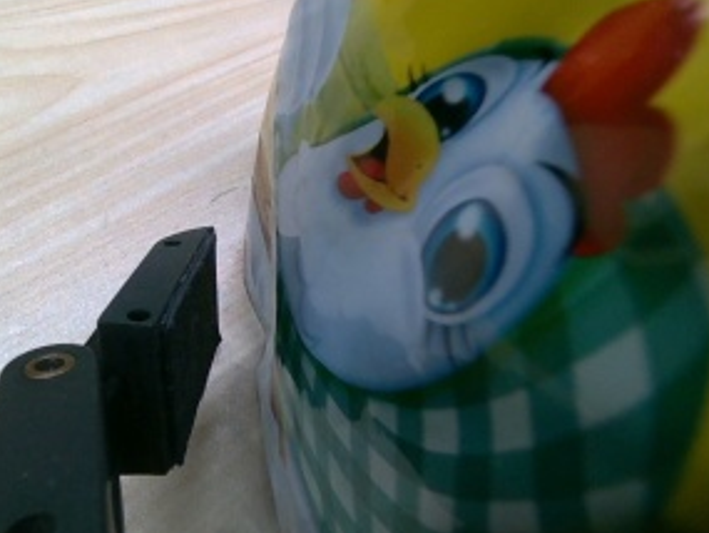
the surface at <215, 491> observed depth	104 millimeters
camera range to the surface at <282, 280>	85 millimeters
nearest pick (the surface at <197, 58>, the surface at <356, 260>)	the surface at <356, 260>
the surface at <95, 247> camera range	126 millimeters
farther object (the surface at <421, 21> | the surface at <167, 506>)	the surface at <167, 506>
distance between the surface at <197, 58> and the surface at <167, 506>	140 millimeters
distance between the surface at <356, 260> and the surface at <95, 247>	84 millimeters
